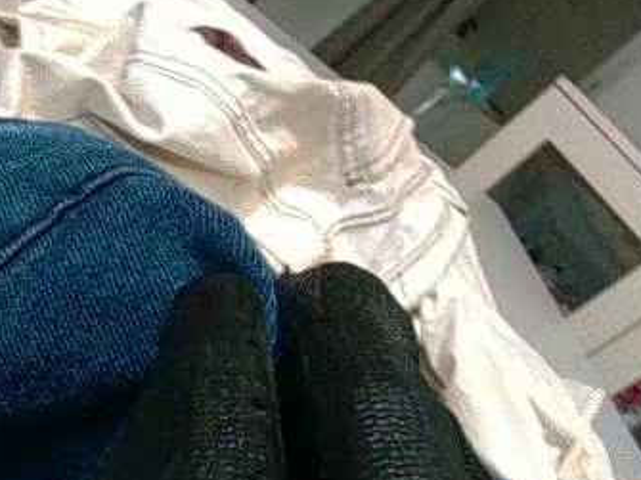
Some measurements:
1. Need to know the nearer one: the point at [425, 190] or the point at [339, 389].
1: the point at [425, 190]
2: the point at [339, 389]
2
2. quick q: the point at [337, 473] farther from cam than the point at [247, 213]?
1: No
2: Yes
1
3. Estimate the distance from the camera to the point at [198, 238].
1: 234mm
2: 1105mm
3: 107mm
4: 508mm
3
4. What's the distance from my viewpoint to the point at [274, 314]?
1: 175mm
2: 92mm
2
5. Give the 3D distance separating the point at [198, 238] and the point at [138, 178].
13mm.
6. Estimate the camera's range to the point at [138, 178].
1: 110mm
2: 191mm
1
